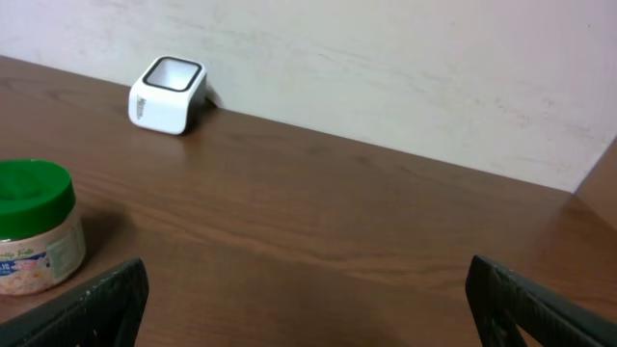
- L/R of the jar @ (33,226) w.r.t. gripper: Left
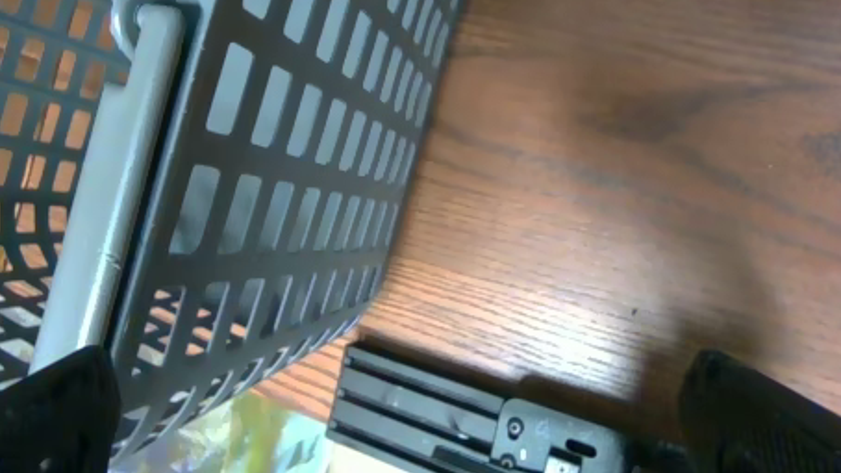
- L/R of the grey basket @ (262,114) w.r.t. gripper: Left
